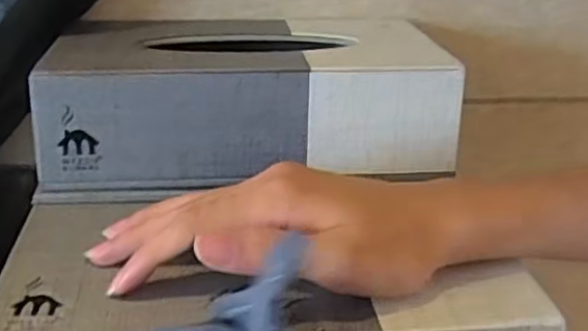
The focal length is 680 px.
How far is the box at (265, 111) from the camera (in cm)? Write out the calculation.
Opposite edges: (30, 114), (462, 100)
Real span ≈ 28.1 cm
Span in pixels = √((462 − 30)² + (114 − 100)²) = 432 px
Depth = focal length × real span / span in pixels = 680 × 28.1 / 432 = 44.2 cm
